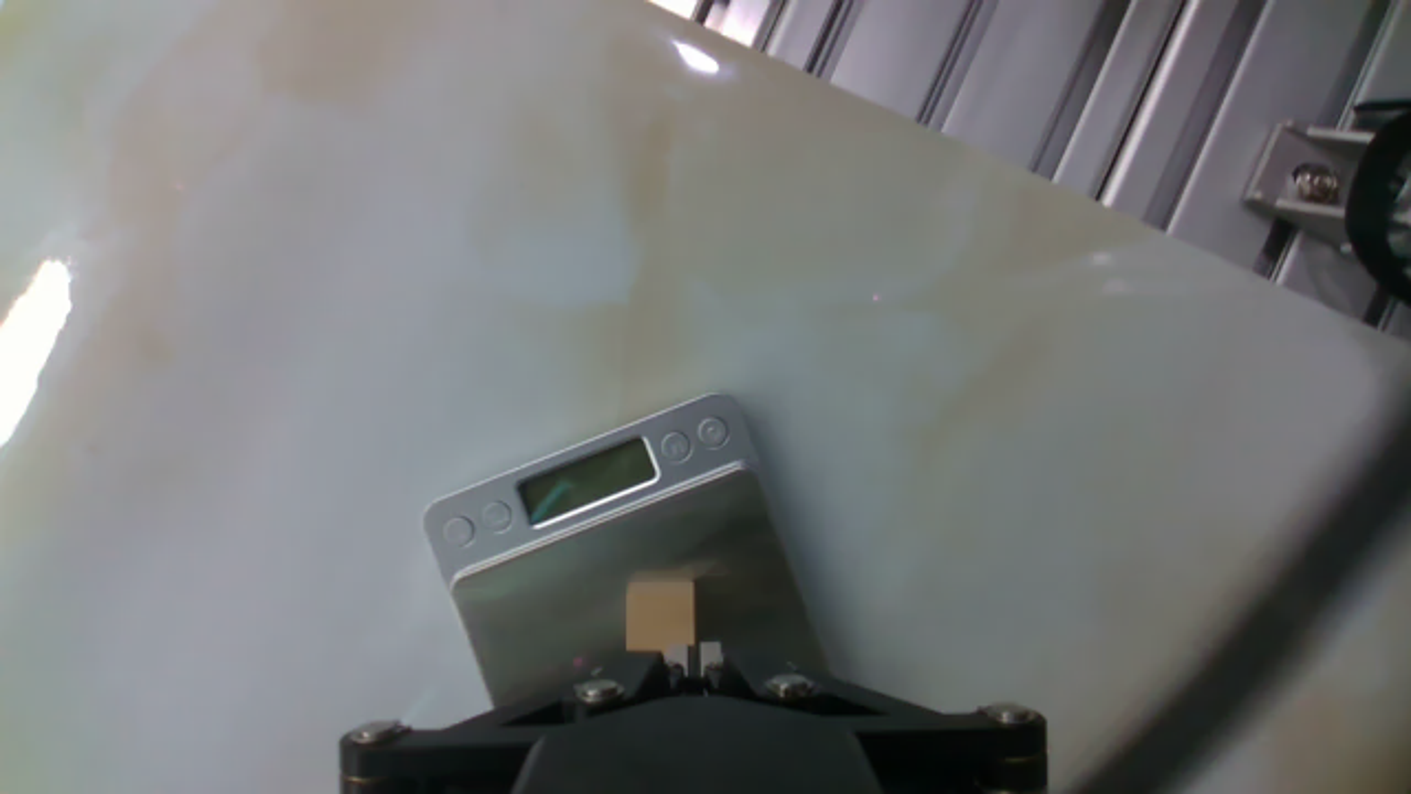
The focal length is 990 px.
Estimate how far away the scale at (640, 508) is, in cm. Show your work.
Real size ≈ 9.7 cm
Edge pixels: (469, 630), (772, 529)
Apparent size = √((772 − 469)² + (630 − 529)²) = 319 px
Distance = focal length × real size ÷ apparent size = 990 × 9.7 ÷ 319 = 30.1 cm
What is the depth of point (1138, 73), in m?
0.324
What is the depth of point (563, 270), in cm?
31.8
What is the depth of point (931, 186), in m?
0.321
